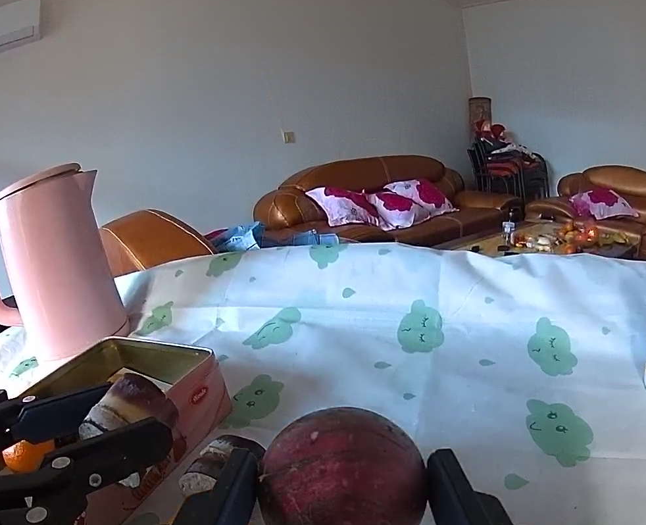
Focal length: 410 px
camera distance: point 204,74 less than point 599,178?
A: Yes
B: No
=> A: Yes
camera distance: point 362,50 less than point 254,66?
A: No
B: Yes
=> A: No
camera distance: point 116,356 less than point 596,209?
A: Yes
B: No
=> A: Yes
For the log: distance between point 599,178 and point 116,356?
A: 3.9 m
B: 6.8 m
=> A: 3.9 m
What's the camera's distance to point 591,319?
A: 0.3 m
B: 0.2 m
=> A: 0.3 m
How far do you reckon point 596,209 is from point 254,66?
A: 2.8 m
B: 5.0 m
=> A: 2.8 m
